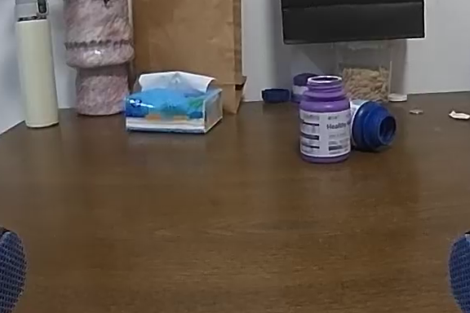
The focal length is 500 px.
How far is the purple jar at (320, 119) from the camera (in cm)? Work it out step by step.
True span ≈ 6.2 cm
Edge pixels: (299, 119), (351, 119)
Apparent span = 351 − 299 = 52 px
Distance = focal length × true span ÷ apparent span = 500 × 6.2 ÷ 52 = 59.6 cm
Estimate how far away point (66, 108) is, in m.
0.98
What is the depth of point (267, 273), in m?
0.36
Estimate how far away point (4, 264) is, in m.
0.10
